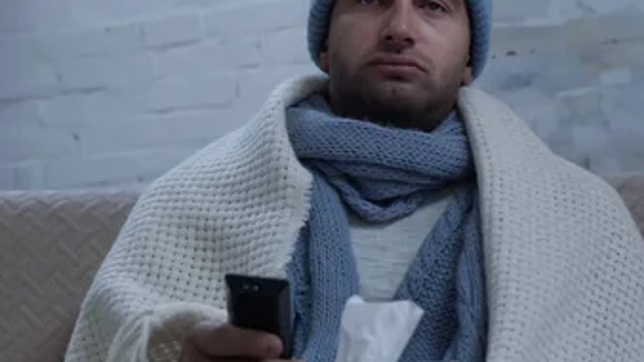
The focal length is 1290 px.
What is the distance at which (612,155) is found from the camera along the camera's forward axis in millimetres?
2189

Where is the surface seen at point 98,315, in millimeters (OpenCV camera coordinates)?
(-244, 147, 1405)

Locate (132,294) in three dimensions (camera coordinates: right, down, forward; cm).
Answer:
(-20, 12, 137)

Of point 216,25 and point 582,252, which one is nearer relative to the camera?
point 582,252

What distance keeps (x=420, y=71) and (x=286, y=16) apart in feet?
2.90

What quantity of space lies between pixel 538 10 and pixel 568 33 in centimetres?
7

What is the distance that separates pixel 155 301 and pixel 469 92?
506 mm

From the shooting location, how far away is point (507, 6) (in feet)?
7.36

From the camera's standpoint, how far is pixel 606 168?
219cm

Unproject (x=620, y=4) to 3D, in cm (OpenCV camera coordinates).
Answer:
(50, -30, 220)

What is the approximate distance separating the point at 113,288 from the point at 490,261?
0.40 meters

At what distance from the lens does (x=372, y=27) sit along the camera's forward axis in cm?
159

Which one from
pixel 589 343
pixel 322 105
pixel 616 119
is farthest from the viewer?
pixel 616 119

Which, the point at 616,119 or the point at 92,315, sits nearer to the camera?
the point at 92,315

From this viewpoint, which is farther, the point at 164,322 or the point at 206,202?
the point at 206,202

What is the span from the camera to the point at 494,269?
136 centimetres

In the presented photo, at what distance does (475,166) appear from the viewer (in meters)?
1.51

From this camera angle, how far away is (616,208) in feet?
4.92

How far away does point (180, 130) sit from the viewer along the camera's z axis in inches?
96.9

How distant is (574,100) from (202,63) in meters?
0.70

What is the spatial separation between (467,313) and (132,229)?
15.7 inches

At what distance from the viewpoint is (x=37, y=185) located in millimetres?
2551

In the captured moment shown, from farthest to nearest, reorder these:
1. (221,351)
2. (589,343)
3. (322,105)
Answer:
(322,105), (589,343), (221,351)
